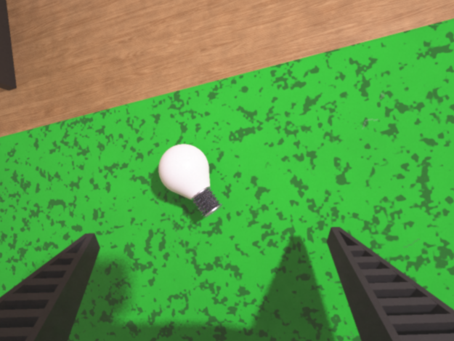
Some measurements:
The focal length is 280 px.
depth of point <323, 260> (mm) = 143
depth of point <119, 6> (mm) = 1241
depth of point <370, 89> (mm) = 140
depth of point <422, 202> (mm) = 133
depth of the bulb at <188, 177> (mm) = 135
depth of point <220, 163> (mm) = 156
